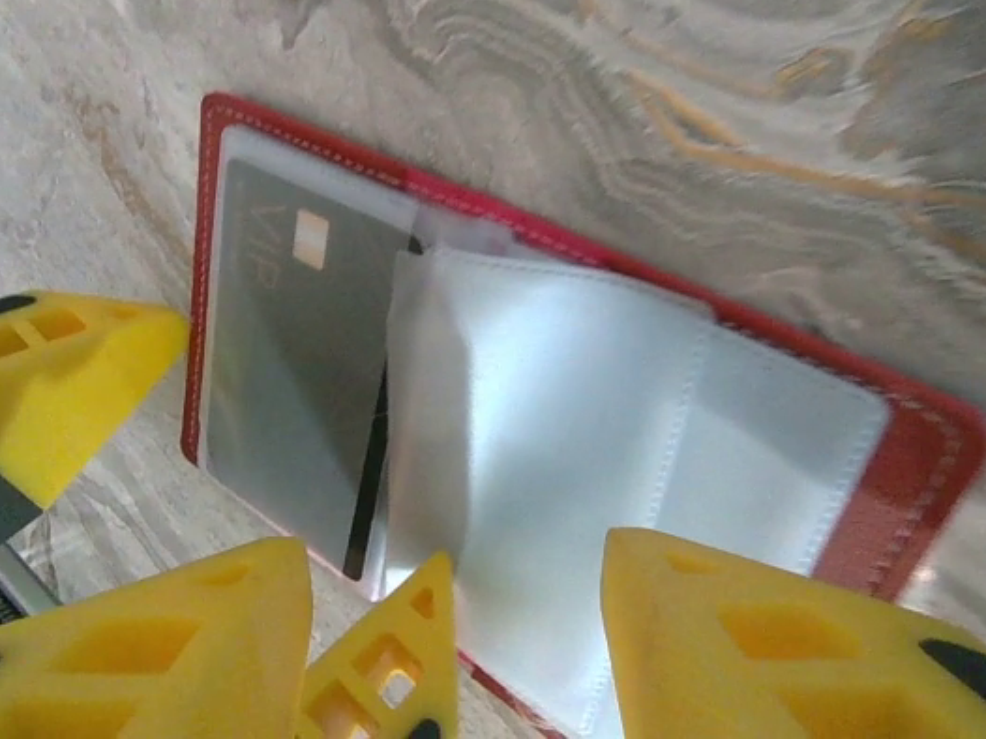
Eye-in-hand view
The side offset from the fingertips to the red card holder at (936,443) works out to 0.066 m to the right.
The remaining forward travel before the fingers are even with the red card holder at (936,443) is 0.012 m.
